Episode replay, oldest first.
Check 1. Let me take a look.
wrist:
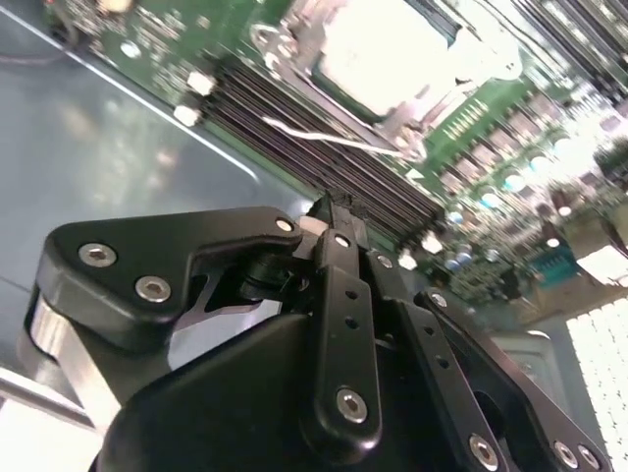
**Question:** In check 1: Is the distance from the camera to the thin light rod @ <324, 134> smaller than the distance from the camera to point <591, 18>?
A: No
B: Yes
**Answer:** A

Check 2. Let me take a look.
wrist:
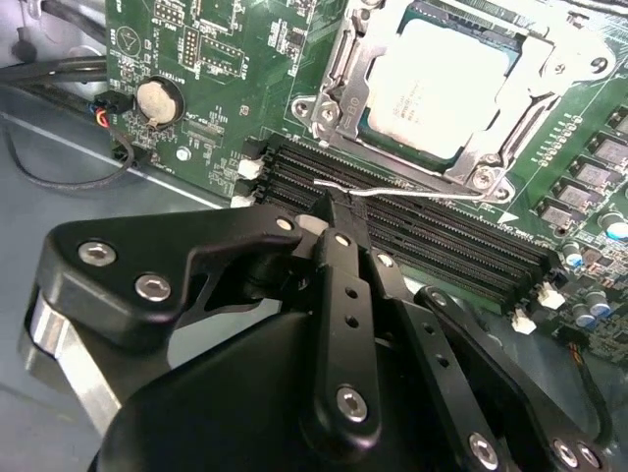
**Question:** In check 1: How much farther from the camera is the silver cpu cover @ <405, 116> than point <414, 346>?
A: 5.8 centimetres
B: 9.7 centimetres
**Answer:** B

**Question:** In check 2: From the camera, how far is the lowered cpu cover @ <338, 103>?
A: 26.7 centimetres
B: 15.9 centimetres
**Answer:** B

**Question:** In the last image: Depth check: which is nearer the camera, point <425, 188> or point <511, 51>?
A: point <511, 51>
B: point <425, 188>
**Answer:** A

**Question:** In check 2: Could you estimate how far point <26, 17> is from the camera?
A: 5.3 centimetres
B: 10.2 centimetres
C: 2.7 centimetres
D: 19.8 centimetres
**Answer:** D

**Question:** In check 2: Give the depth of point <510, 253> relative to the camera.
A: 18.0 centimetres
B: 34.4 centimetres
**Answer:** A

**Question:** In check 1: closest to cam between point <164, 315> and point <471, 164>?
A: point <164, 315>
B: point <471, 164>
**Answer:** A

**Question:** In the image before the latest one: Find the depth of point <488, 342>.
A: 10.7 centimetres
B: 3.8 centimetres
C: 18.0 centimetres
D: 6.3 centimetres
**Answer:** A

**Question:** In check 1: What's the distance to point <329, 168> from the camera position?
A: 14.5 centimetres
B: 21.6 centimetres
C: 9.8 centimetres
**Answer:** B

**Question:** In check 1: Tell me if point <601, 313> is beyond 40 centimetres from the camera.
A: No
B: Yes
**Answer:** A

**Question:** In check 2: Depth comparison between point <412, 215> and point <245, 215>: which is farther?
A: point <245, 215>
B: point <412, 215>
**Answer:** B

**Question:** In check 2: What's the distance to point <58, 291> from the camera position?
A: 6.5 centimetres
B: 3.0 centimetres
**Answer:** A

